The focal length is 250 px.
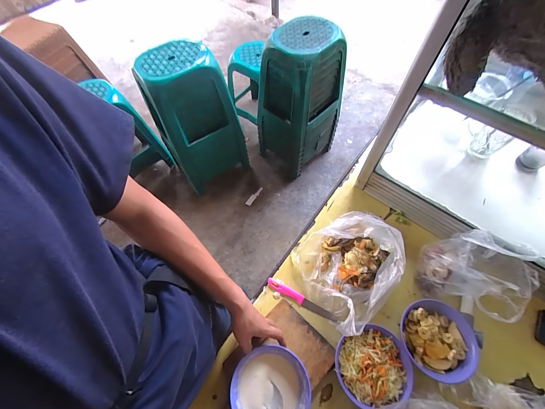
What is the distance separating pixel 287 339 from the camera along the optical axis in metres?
0.556

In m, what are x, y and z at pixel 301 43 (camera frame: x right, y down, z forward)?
(0.135, -0.750, 1.176)

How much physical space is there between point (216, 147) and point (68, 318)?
4.239ft

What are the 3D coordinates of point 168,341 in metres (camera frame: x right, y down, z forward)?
(-0.140, 0.184, 0.340)

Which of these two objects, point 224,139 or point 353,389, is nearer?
point 353,389

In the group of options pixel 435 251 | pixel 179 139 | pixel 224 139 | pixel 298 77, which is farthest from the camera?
pixel 224 139

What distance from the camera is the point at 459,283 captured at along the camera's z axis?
598 millimetres

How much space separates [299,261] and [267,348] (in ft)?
0.694

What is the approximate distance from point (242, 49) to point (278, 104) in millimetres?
610

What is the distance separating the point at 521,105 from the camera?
2.898 feet

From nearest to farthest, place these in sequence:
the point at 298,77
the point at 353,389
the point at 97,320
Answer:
the point at 97,320, the point at 353,389, the point at 298,77

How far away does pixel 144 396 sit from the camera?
0.308 metres

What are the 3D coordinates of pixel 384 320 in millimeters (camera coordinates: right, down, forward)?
(262, 273, 594)

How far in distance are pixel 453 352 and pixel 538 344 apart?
0.809 feet

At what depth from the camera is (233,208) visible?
1.685 meters

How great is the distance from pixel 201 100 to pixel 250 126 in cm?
85.8

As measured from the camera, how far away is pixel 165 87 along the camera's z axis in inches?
42.81

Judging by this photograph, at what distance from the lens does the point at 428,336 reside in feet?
1.764

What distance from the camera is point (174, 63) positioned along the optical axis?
1.152 metres

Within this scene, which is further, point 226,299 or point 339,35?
point 339,35

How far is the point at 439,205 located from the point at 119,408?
0.722 metres

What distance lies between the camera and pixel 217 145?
55.77 inches

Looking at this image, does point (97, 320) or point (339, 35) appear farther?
point (339, 35)
